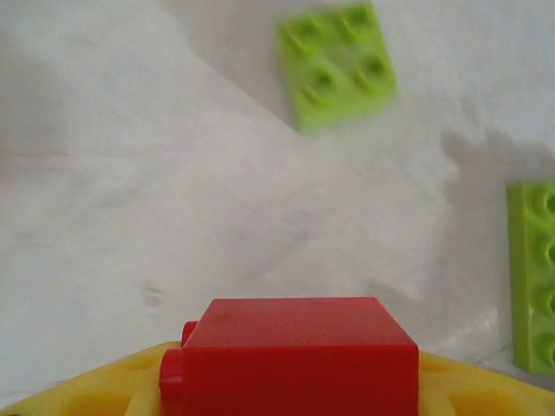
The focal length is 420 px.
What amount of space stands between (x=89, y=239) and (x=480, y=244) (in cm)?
13.3

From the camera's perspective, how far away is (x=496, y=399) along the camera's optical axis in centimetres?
6.5

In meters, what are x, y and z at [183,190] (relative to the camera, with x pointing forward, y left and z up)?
(0.144, 0.032, 0.006)

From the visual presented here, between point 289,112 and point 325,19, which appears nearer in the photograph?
point 325,19

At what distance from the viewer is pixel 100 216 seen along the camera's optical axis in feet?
0.468

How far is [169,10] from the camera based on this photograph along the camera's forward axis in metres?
0.147

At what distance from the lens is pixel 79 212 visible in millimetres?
143

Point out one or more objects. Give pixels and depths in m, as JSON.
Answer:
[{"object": "red lego", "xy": [289, 380], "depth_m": 0.059}]

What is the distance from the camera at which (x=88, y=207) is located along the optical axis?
0.469ft

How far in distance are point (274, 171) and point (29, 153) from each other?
83 mm

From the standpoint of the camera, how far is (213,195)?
5.68 inches

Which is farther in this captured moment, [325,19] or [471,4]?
[471,4]

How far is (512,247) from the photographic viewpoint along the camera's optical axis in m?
0.144

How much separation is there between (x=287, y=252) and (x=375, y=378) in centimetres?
8.6

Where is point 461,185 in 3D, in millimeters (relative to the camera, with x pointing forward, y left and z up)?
(147, -65, 8)

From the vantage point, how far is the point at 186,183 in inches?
5.68
